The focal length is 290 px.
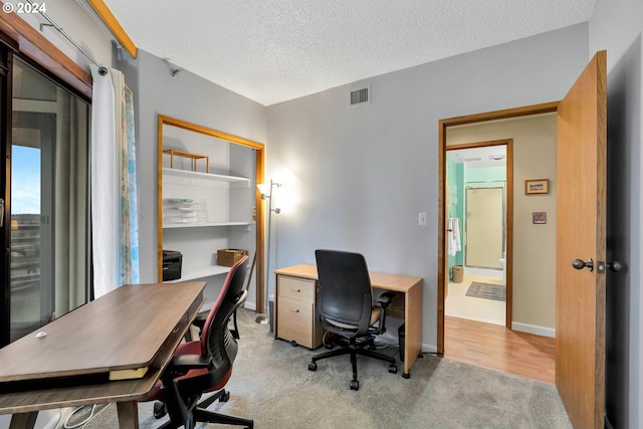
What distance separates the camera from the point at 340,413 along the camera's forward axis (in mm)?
1868

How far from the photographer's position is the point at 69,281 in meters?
2.06

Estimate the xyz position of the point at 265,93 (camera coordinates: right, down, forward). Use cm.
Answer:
(-65, -141, 343)

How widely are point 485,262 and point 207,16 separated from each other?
686 cm

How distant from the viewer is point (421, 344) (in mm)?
2689

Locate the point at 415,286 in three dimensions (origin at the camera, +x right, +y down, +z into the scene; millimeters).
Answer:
(796, 613, 2486)

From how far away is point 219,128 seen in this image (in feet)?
10.6

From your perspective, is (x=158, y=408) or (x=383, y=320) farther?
(x=383, y=320)

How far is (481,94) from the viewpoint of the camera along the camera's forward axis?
8.14 ft

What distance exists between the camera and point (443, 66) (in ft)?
8.68

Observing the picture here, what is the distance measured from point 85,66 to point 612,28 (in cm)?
330

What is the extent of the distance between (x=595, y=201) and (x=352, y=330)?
165 centimetres

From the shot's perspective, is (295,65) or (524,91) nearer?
(524,91)

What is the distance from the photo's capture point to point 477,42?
93.5 inches

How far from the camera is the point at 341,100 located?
3188 mm

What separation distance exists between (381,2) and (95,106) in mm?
2054

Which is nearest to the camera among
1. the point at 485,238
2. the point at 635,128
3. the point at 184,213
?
the point at 635,128

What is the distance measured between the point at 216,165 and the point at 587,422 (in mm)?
4117

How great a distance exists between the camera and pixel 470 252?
6789mm

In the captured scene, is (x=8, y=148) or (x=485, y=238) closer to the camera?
(x=8, y=148)

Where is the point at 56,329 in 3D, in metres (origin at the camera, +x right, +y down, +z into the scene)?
(-1.08, 0.47, 1.20)

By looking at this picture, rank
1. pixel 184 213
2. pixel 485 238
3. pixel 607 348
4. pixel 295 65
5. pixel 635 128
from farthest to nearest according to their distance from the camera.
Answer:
pixel 485 238 > pixel 184 213 > pixel 295 65 > pixel 607 348 > pixel 635 128

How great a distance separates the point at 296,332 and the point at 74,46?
2.72 meters
